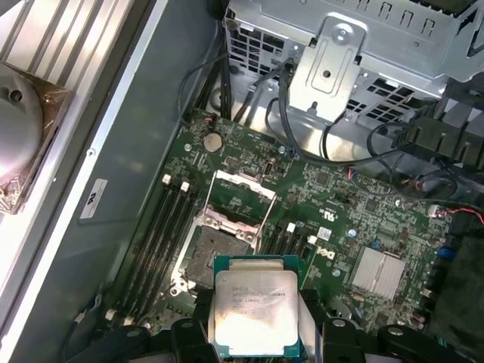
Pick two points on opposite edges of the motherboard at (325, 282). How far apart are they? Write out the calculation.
Actual size ≈ 30.8 cm
Opposite edges: (145, 210), (423, 322)
Size in the image = √((423 − 145)² + (322 − 210)²) = 300 px
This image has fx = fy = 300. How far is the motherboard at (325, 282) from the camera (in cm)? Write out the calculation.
Distance = focal length × actual size ÷ size in the image = 300 × 30.8 ÷ 300 = 30.8 cm
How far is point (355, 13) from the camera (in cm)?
24.6
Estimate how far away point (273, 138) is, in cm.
32.2
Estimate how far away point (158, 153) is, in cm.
30.1
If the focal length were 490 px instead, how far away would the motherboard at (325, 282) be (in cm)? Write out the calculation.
Distance = focal length × actual size ÷ size in the image = 490 × 30.8 ÷ 300 = 50.3 cm
